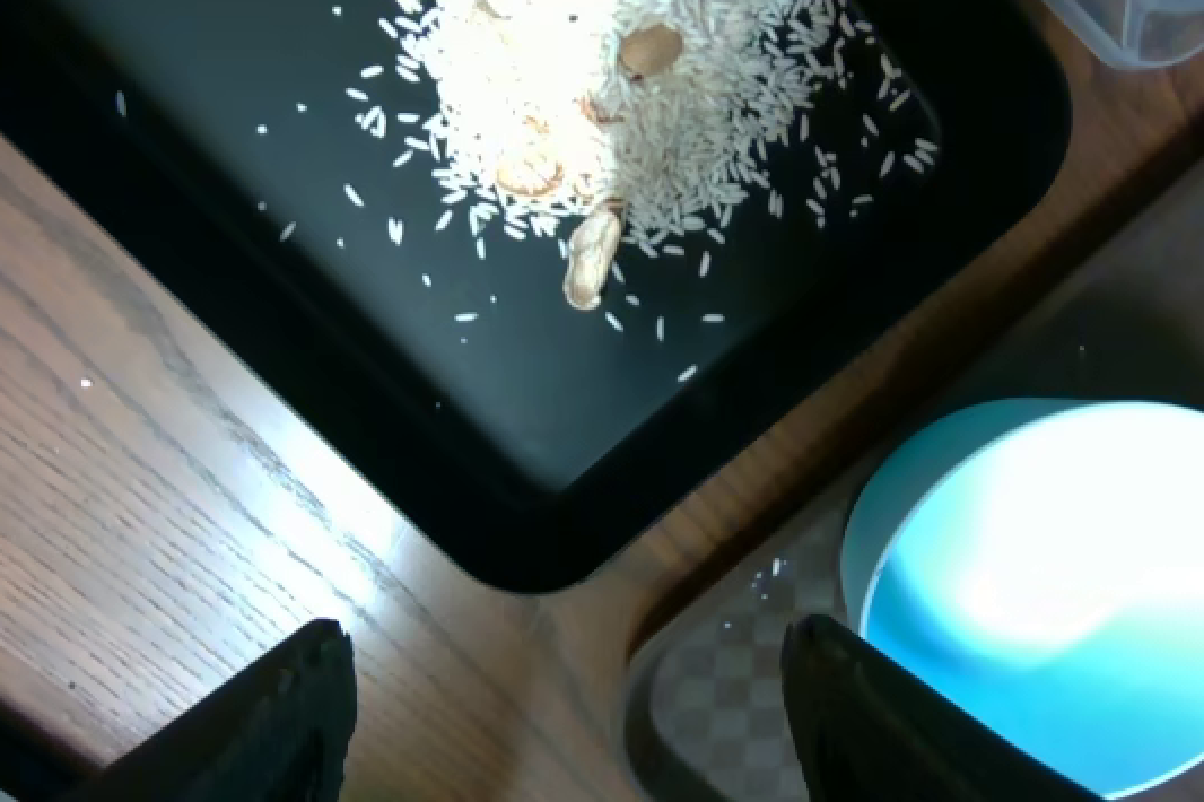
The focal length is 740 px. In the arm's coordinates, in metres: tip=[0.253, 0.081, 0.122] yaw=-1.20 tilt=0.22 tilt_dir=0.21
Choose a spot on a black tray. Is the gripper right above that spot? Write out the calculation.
Black tray: pixel (529, 437)
Going straight down, the gripper lands at: (545, 403)
Offset right in the image ≈ -0.005 m
Offset up in the image ≈ -0.011 m
Image right, in the arm's axes = (cos(yaw), sin(yaw)) = (cos(-1.20), sin(-1.20)) = (0.362, -0.932)
Image up, in the arm's axes = (-sin(yaw), cos(yaw)) = (0.932, 0.362)
Move = offset right * image right + offset up * image up = -0.005 * (0.362, -0.932) + (-0.011) * (0.932, 0.362) = (-0.012, 0.001) m
New position = tip + move = (0.253, 0.081) + (-0.012, 0.001) = (0.241, 0.082) m
Distance to move = sqrt((-0.012)^2 + 0.001^2) = 0.012 m
Lined up (within 0.02 m)? 0.012 < 0.02, so yes
